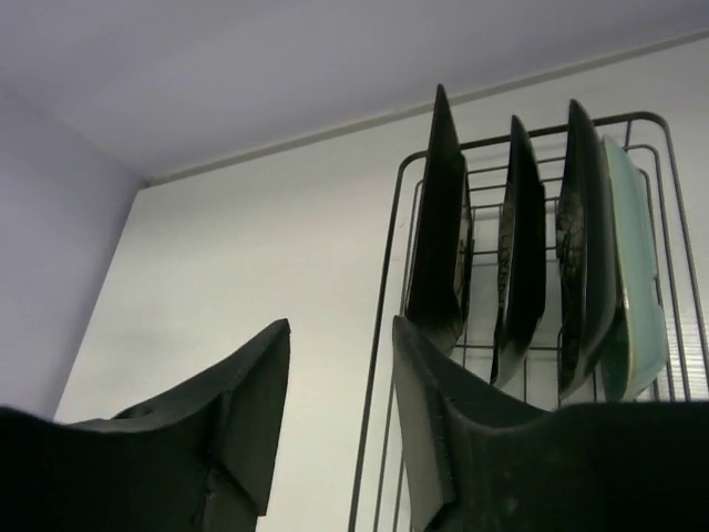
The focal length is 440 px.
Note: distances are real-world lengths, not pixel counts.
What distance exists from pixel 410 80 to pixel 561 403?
484 mm

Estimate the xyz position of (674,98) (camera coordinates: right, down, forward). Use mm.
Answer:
(357, -192, 487)

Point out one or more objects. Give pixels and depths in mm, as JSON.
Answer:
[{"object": "mint plate", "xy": [637, 276], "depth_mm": 267}]

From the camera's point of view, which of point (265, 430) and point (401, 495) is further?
point (401, 495)

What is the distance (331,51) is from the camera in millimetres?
620

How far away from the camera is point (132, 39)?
2.102 ft

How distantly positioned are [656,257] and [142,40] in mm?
726

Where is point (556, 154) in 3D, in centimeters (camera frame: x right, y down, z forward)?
(24.0, -13.8, 52.3)

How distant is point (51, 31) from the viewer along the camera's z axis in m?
0.646

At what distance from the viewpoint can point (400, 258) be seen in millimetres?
563

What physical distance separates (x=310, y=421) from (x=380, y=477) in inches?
4.26

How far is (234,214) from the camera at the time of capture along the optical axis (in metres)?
0.753

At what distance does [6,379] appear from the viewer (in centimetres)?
72.9

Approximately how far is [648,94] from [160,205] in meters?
0.824

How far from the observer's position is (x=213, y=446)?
2.62 inches

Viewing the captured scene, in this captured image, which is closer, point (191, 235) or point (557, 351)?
point (557, 351)

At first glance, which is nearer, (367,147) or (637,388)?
(637,388)

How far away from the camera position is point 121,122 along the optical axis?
2.690 feet
